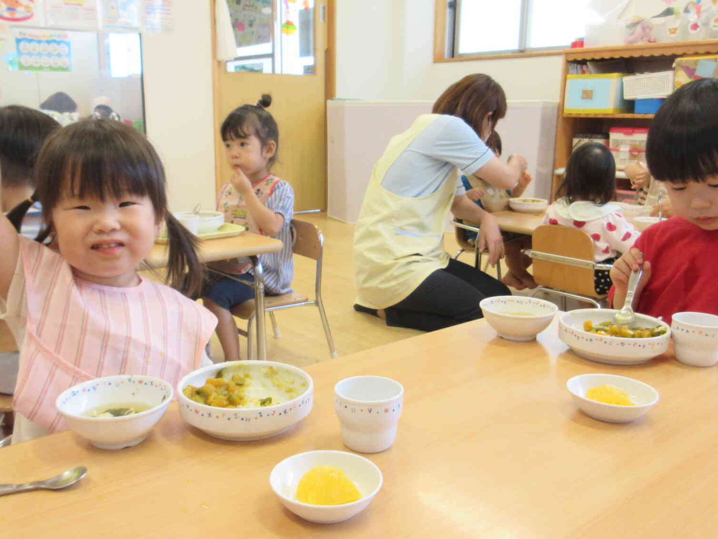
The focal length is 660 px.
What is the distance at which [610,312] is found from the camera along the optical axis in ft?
4.12

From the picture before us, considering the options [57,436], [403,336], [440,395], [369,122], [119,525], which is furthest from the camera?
[369,122]

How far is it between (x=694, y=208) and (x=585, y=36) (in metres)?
3.85

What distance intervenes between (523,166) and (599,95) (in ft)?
6.50

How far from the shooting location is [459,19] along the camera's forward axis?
6426mm

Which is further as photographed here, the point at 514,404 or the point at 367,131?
the point at 367,131

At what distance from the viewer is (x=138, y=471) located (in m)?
0.74

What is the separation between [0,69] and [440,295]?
341 centimetres

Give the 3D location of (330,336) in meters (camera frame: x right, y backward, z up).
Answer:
(-0.12, -2.73, -0.28)

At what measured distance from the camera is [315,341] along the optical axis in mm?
3119

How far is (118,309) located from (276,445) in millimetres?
475

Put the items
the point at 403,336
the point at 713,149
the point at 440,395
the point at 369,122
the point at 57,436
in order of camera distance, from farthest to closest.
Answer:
the point at 369,122 > the point at 403,336 > the point at 713,149 > the point at 440,395 > the point at 57,436

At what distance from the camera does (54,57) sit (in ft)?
14.6

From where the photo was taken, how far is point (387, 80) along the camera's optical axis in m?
6.62

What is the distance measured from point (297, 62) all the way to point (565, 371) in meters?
5.42

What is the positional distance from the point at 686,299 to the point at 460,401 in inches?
28.2

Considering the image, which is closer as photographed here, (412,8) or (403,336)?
(403,336)

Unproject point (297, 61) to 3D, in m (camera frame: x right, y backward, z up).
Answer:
(-0.56, -6.02, 1.87)

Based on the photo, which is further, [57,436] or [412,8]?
[412,8]

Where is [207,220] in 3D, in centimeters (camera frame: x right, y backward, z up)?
(-52, -225, 17)

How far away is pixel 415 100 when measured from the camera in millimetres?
6047

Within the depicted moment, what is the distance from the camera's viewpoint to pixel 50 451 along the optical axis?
0.77m

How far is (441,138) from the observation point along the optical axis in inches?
101
